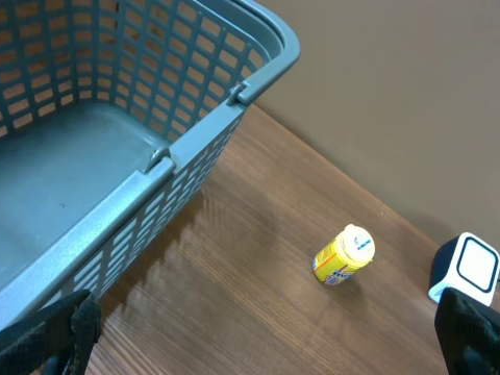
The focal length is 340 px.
The direct distance between the basket seen at (97, 92) and the yellow can seen at (347, 254) works out to 44 centimetres.
Measured across, the yellow can comes to 5 centimetres.
